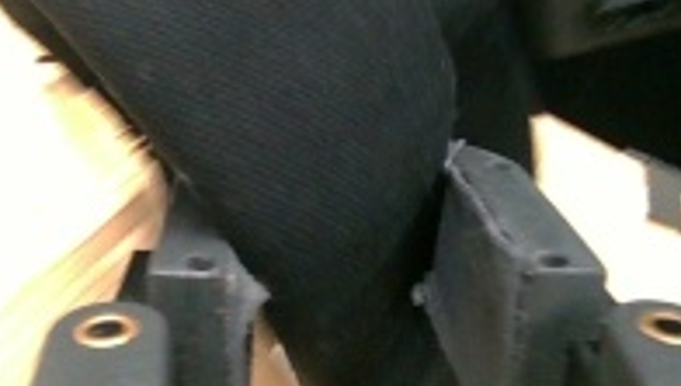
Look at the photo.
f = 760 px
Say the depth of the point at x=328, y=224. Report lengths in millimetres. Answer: 112 millimetres.
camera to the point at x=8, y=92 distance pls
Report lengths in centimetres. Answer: 30.0 centimetres.
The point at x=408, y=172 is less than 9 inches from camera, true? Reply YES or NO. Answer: YES.
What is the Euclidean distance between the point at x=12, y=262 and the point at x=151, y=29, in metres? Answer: 0.192 metres.
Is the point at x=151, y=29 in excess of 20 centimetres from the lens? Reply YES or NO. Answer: NO.
